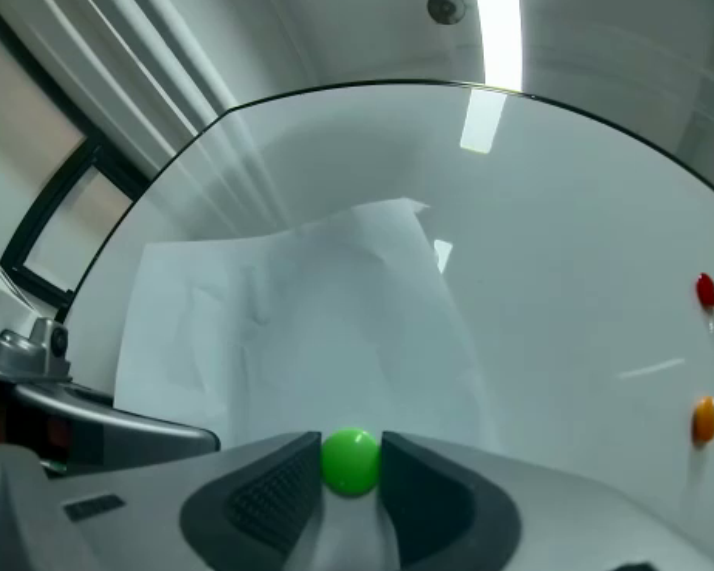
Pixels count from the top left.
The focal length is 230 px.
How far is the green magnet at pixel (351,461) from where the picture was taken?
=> 101 mm
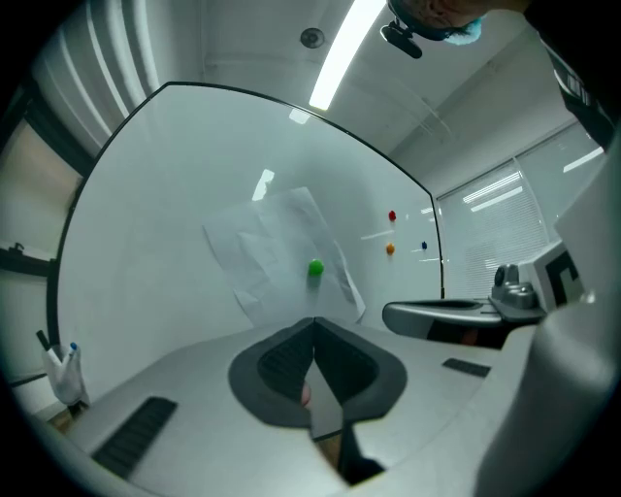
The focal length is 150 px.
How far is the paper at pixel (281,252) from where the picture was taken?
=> 249 mm
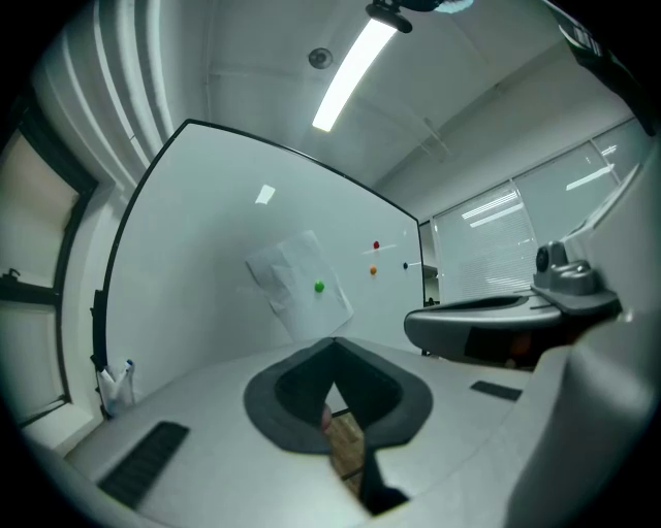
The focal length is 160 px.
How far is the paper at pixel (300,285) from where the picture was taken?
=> 414 mm
